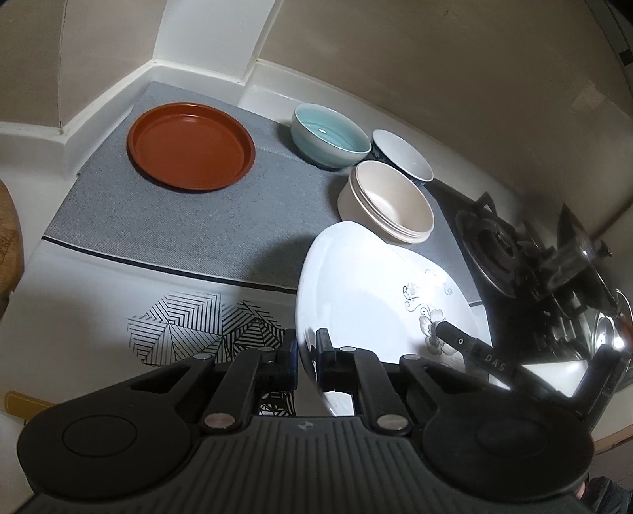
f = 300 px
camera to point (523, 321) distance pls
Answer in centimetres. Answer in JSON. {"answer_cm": 43.4}
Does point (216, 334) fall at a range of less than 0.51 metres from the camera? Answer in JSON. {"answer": true}
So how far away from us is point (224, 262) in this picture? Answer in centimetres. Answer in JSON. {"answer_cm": 25.0}
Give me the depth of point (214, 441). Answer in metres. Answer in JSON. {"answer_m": 0.052}
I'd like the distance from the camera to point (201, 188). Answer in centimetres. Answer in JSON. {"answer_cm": 27.3}
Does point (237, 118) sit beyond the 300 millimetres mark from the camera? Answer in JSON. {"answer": true}
